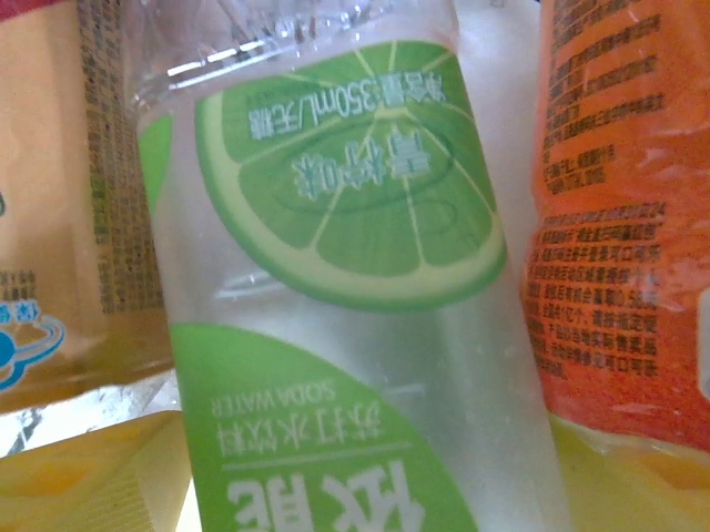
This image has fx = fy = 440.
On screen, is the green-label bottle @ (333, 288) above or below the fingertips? above
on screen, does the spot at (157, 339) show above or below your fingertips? above
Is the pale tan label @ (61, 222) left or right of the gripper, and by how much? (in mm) 52 mm to the left
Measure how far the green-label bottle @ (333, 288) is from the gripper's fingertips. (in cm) 5 cm
